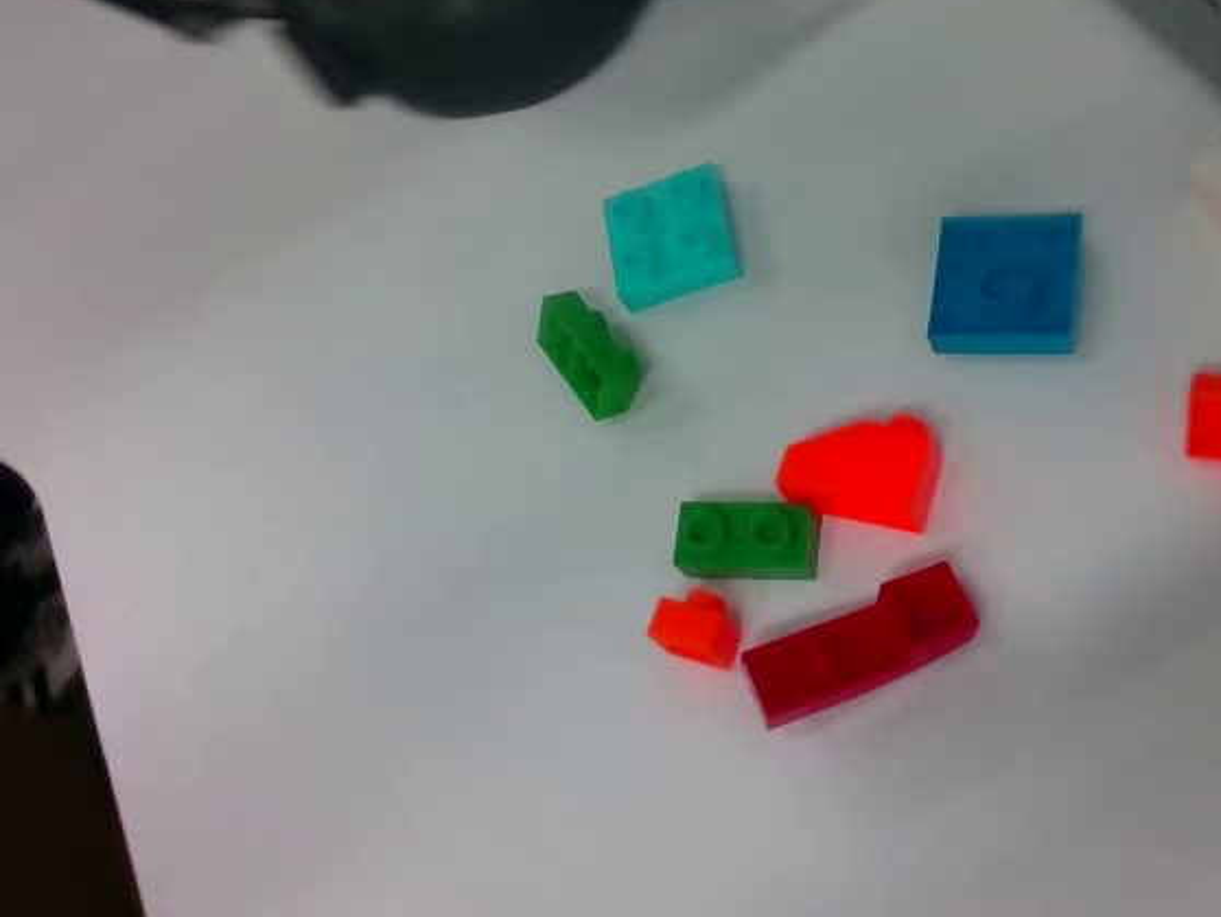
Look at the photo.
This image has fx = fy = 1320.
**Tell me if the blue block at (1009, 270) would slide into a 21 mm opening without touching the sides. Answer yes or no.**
No.

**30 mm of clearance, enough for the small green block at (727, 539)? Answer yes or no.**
Yes.

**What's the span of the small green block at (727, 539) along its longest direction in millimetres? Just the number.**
32

